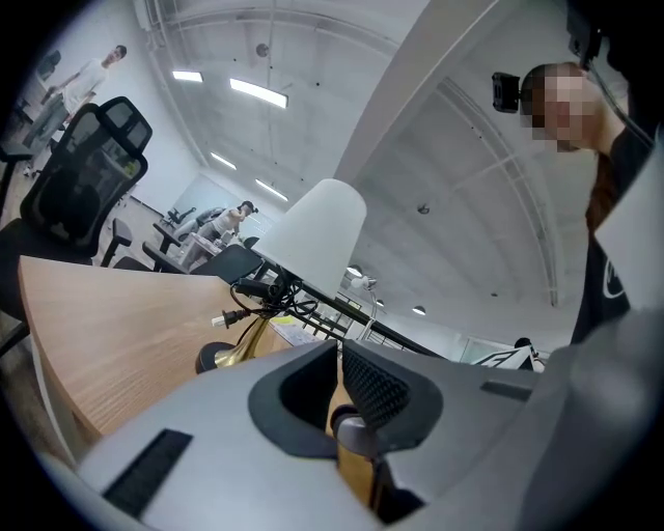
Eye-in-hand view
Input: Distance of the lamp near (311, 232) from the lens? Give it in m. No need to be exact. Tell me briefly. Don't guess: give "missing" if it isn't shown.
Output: I'd estimate 0.2 metres.
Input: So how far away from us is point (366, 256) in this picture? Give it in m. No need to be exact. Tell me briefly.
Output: 6.4 metres.
